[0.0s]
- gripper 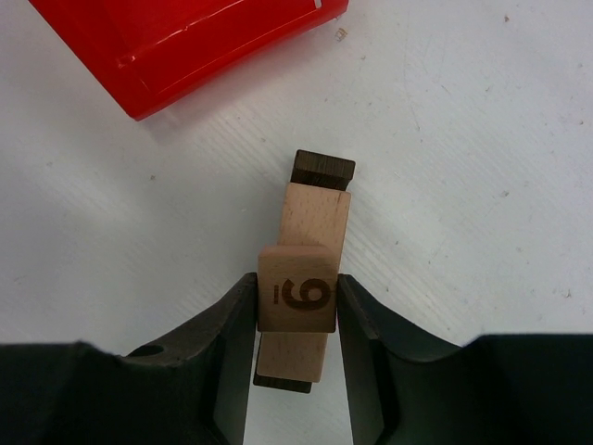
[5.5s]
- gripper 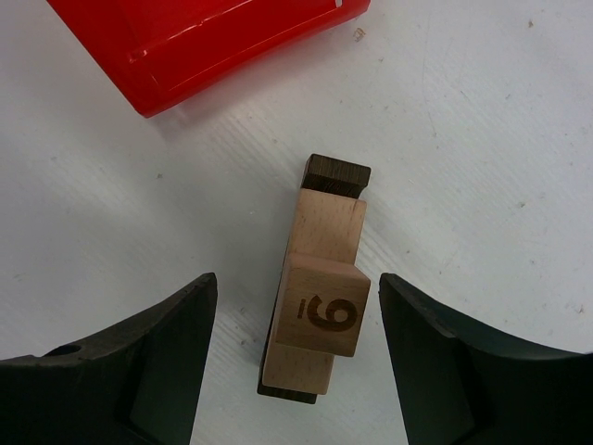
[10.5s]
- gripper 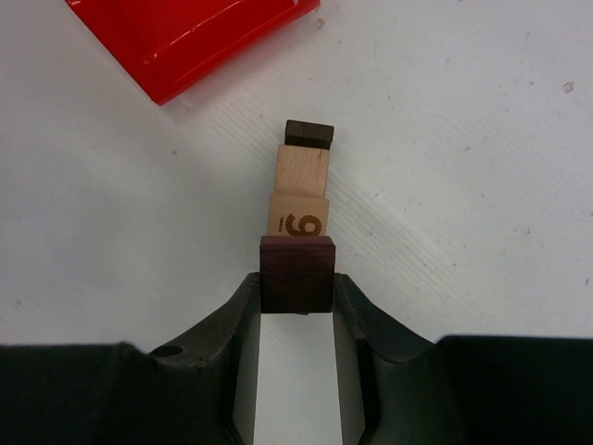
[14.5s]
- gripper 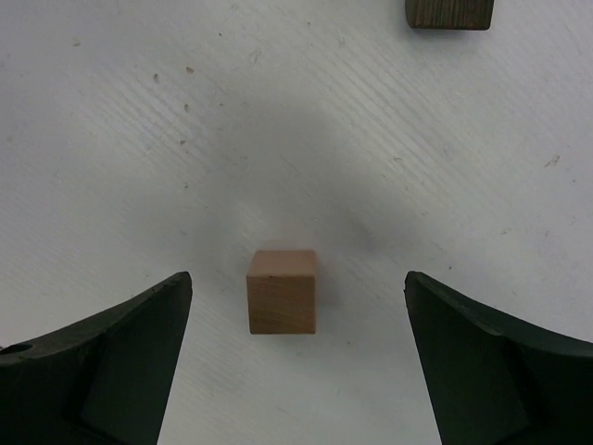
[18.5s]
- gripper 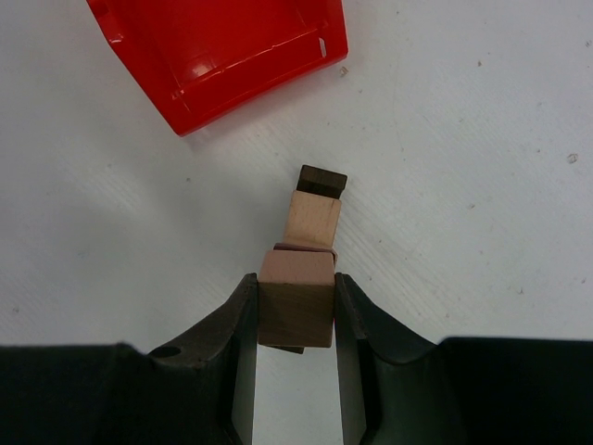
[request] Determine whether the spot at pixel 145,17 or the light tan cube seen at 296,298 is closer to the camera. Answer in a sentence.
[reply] From the camera's viewpoint, the closer of the spot at pixel 145,17 and the light tan cube seen at 296,298 is the light tan cube seen at 296,298.
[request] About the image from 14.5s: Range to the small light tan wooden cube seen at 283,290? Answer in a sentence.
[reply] The estimated depth of the small light tan wooden cube seen at 283,290 from the camera is 15.1cm.
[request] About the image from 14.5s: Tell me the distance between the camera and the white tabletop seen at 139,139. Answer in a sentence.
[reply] From the lens, the white tabletop seen at 139,139 is about 16.4cm away.
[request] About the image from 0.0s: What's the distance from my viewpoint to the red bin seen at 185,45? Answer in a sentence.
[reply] Seen from the camera, the red bin seen at 185,45 lies at a depth of 16.9cm.
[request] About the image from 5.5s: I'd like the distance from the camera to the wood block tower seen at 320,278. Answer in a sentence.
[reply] The camera sees the wood block tower seen at 320,278 at a depth of 13.1cm.
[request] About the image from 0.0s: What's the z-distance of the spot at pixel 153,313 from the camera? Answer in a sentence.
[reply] The spot at pixel 153,313 has a depth from the camera of 20.5cm.
